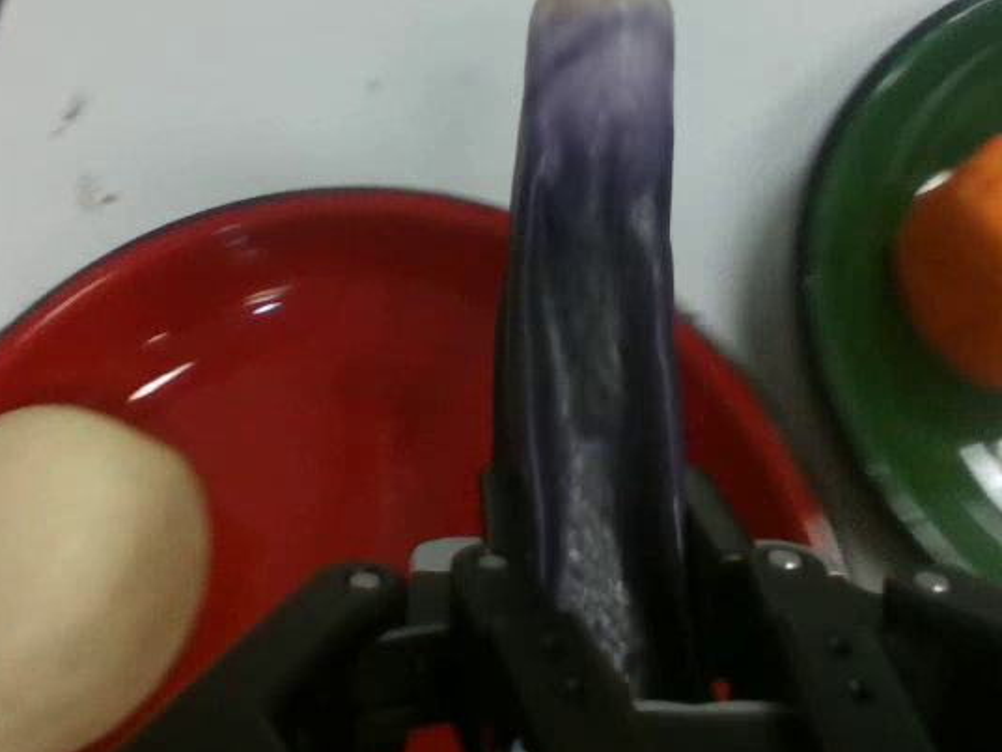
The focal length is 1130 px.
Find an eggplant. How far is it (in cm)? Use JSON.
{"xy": [592, 344], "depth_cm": 16.2}
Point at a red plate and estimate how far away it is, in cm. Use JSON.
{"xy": [312, 362], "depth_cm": 32.4}
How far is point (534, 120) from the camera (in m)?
0.17
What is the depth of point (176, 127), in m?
0.37
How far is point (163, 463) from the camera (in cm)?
26.9
